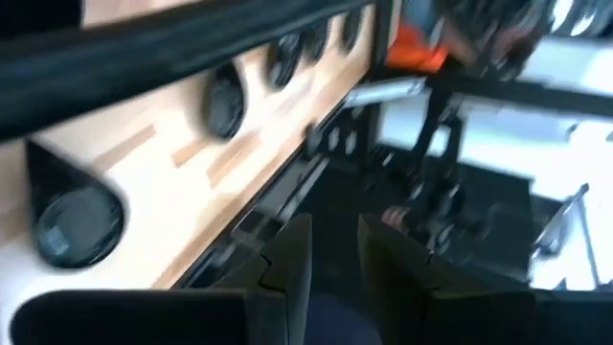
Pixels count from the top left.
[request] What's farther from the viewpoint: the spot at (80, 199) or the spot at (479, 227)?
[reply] The spot at (479, 227).
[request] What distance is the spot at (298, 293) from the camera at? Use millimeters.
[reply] 70 millimeters.
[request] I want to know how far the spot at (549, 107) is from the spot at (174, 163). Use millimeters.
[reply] 553 millimeters.
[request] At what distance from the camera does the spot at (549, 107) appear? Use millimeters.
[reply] 486 millimeters.
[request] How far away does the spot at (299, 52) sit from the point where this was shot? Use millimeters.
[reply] 331 millimeters.
